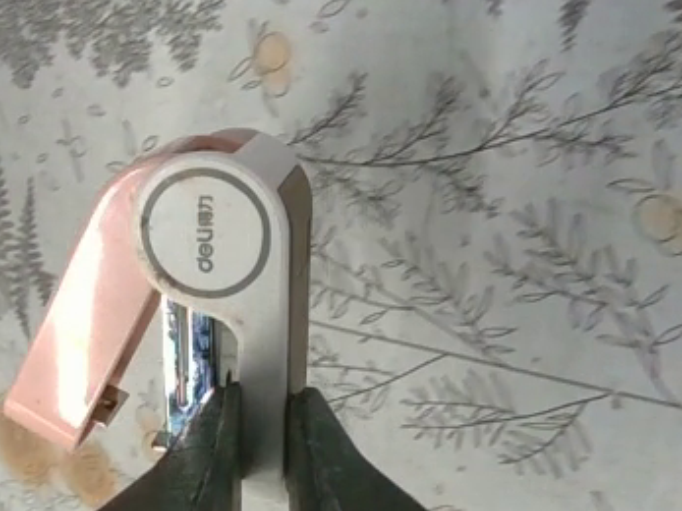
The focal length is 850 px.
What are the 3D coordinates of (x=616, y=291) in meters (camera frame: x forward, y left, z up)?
(0.186, -0.058, -0.008)

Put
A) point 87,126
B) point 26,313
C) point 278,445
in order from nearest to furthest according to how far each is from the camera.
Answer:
point 278,445 < point 87,126 < point 26,313

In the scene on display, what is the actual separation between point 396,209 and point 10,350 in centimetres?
18.2

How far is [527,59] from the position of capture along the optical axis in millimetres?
189

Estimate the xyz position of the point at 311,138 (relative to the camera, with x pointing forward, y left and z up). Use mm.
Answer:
(223, 8, 30)

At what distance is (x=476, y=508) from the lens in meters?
0.213

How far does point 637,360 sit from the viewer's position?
18.5 centimetres

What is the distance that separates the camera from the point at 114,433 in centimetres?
29.0

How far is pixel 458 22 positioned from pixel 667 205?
61mm

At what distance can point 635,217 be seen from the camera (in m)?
0.181

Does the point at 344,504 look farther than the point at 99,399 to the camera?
No

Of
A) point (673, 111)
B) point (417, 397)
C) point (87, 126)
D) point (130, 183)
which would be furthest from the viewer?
point (87, 126)

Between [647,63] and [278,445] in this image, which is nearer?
[278,445]

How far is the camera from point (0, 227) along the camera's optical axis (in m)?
0.309

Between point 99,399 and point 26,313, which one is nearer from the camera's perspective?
point 99,399

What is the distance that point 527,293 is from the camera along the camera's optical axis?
197 millimetres

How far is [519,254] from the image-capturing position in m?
0.197

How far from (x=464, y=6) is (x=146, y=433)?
171 mm

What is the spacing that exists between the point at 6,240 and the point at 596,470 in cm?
22.1

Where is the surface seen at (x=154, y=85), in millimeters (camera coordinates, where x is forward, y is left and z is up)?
(252, 56, 50)

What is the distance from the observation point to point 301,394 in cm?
13.6

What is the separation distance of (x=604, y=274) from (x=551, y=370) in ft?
0.084

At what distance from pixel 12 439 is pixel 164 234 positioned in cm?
23.5
